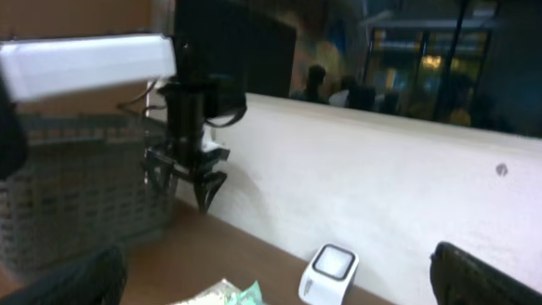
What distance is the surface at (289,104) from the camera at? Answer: 759 millimeters
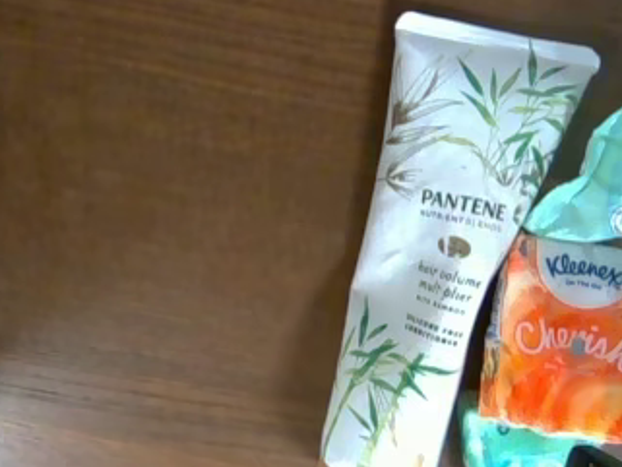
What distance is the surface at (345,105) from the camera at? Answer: 268 millimeters
